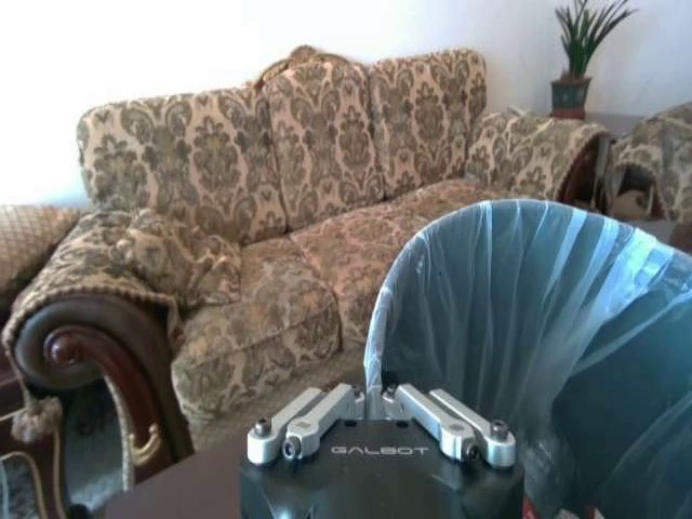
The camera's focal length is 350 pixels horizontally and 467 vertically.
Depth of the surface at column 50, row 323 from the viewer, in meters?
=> 0.890 meters
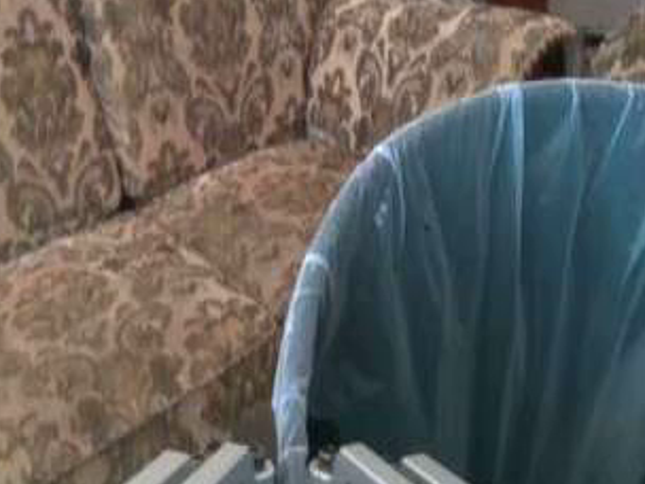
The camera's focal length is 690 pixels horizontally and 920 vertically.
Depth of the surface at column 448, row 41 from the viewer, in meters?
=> 1.580 meters
